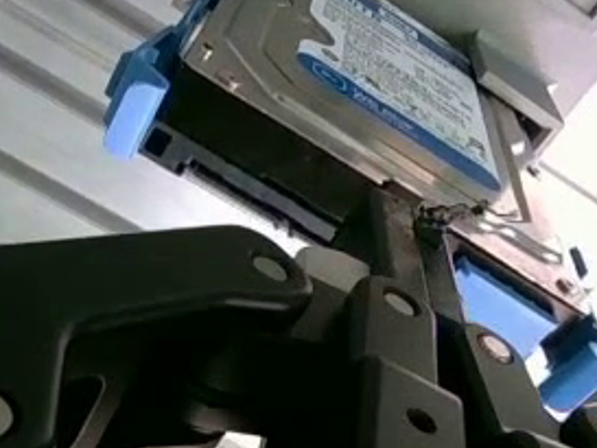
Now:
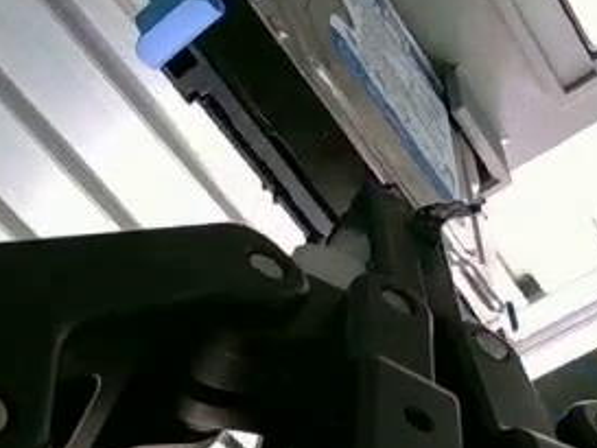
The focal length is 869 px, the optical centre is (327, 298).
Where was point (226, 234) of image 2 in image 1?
on the gripper
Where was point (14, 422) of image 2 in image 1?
on the gripper
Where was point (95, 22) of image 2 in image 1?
hidden
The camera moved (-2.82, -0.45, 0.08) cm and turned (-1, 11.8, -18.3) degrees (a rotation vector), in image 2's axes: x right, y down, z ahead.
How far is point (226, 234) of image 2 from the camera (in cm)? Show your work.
In image 1: it moves with the camera, so can't triangulate
Depth ≈ 11.3 cm
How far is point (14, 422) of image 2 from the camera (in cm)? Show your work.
In image 1: it moves with the camera, so can't triangulate
Depth ≈ 7.3 cm
